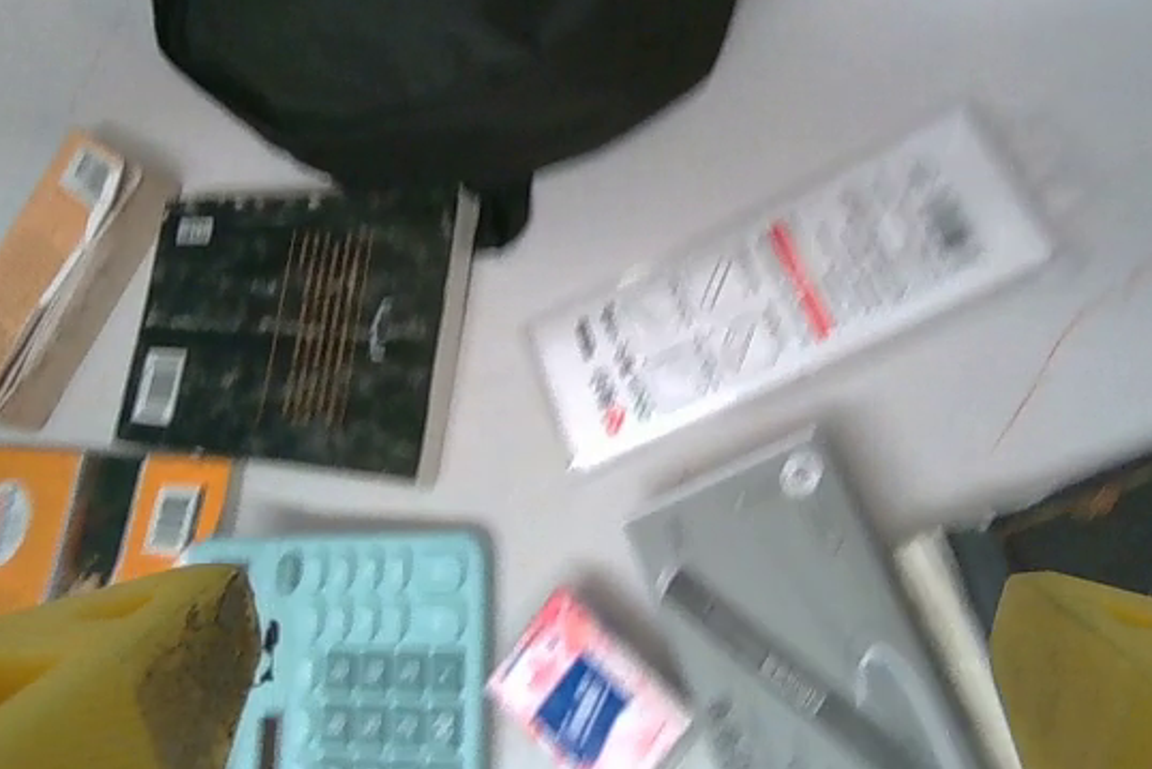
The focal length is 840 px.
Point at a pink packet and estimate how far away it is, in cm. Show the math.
Location: (585, 695)
Opposite edges: (543, 749), (635, 659)
Size in the image = √((635 − 543)² + (749 − 659)²) = 129 px
Physical size ≈ 5.0 cm
Depth = focal length × physical size ÷ size in the image = 840 × 5.0 ÷ 129 = 32.6 cm
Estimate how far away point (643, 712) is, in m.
0.32
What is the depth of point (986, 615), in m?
0.29
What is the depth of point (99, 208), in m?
0.51
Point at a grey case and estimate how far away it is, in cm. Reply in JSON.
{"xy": [789, 615], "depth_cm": 29.8}
